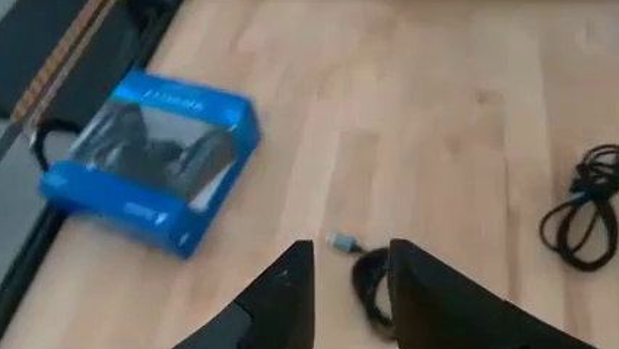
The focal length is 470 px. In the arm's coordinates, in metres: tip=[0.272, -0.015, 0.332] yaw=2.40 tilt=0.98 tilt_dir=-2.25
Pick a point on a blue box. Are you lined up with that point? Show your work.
Blue box: at (164, 146)
Going straight down, the gripper lands: below the image
Error right in the image: about -0.190 m
Error up in the image: about 0.283 m
Image right, in the arm's axes = (cos(yaw), sin(yaw)) = (cos(2.40), sin(2.40)) = (-0.737, 0.675)
Image up, in the arm's axes = (-sin(yaw), cos(yaw)) = (-0.675, -0.737)
Move = error right * image right + error up * image up = -0.190 * (-0.737, 0.675) + 0.283 * (-0.675, -0.737) = (-0.051, -0.337) m
New position = tip + move = (0.272, -0.015) + (-0.051, -0.337) = (0.221, -0.352) m
Length of the move = sqrt((-0.051)^2 + (-0.337)^2) = 0.341 m
Lined up (within 0.02 m)? 0.341 >= 0.02, so no
